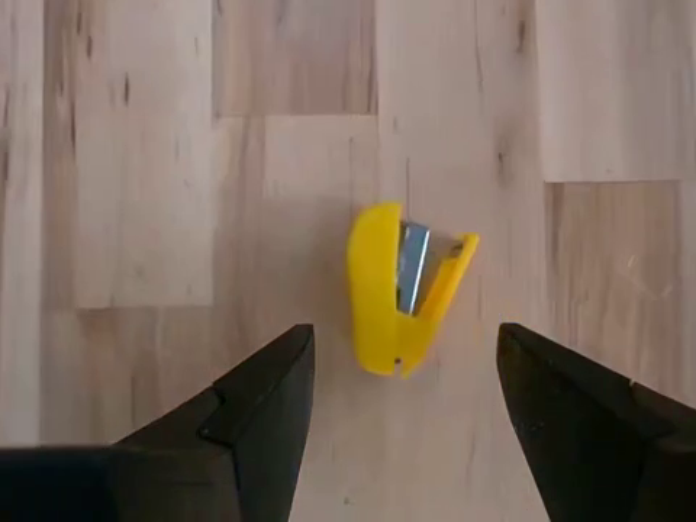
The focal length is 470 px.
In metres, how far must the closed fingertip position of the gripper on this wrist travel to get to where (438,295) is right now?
0.013

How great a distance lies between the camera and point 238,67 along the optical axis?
12.7cm

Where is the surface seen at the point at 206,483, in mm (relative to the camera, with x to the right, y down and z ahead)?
(-16, 24, 52)

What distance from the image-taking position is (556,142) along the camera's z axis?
126 millimetres

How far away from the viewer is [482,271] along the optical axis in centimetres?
12.4

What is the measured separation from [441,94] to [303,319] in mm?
71

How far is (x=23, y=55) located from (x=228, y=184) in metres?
0.065

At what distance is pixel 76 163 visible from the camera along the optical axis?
126 millimetres

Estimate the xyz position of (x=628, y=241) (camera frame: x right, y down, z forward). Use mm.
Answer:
(77, -5, 124)

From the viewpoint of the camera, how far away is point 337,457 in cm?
12.1

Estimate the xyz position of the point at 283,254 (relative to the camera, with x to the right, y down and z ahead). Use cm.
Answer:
(-1.7, -0.2, 12.4)

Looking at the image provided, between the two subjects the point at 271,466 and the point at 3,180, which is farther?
the point at 3,180

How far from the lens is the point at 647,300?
0.123m

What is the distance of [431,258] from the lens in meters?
0.119

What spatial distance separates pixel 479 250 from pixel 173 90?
93 millimetres

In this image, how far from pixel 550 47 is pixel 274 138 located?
3.17 inches

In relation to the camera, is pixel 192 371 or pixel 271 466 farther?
pixel 192 371

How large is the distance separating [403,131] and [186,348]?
3.21 inches

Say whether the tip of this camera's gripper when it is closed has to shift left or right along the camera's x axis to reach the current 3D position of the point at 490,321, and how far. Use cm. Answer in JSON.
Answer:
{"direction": "right", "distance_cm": 2.3}

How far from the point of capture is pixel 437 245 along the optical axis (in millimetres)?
124

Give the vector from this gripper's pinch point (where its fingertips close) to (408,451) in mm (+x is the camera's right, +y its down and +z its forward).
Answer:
(1, 31, 13)

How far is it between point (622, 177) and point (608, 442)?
87 mm

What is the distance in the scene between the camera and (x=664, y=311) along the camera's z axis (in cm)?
12.3

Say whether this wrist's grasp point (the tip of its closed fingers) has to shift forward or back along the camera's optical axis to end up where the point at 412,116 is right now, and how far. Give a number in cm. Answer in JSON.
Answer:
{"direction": "forward", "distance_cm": 1.8}
